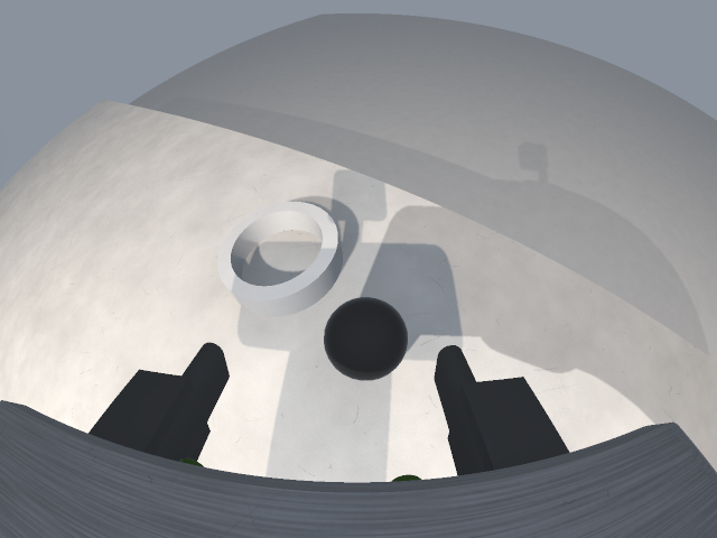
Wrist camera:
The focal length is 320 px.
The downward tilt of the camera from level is 53°.
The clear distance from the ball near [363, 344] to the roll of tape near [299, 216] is 32 mm.
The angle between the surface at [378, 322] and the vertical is 69°.
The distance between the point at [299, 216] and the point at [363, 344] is 143 mm.
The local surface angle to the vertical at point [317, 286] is 1°.
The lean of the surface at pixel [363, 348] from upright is 55°.
